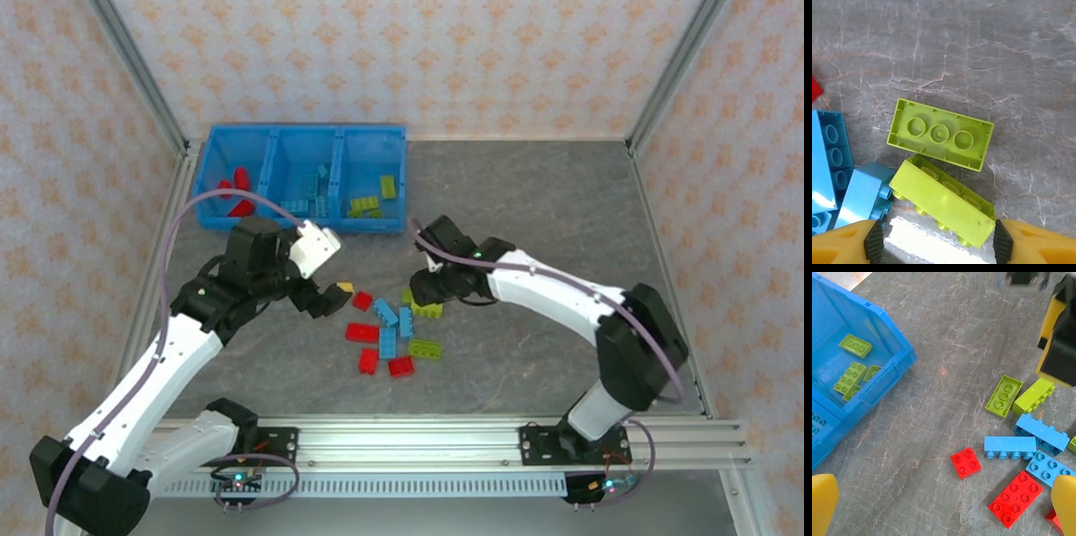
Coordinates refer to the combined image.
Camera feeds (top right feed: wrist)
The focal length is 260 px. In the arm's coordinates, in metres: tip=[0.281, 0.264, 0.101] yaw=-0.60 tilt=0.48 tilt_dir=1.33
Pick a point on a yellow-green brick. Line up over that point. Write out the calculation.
Yellow-green brick: at (944, 203)
Where the gripper would land: (955, 193)
Offset right in the image ≈ -0.005 m
Offset up in the image ≈ -0.006 m
Image right, in the arm's axes = (cos(yaw), sin(yaw)) = (cos(-0.60), sin(-0.60)) = (0.825, -0.565)
Image up, in the arm's axes = (-sin(yaw), cos(yaw)) = (0.565, 0.825)
Move = offset right × image right + offset up × image up = -0.005 × (0.825, -0.565) + (-0.006) × (0.565, 0.825) = (-0.008, -0.002) m
New position = tip + move = (0.281, 0.264) + (-0.008, -0.002) = (0.273, 0.262) m
Distance to move = √((-0.008)² + (-0.002)²) = 0.008 m
Lined up already (within 0.02 m)? 0.008 < 0.02, so yes
